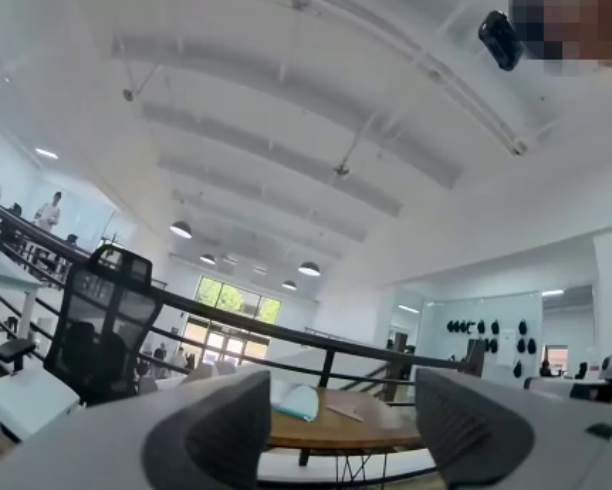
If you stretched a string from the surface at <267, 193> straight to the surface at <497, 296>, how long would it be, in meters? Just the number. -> 5.566
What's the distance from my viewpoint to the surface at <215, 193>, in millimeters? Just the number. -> 5656
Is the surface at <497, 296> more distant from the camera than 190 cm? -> yes
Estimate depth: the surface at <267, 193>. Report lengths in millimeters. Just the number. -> 5262
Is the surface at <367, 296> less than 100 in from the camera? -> no
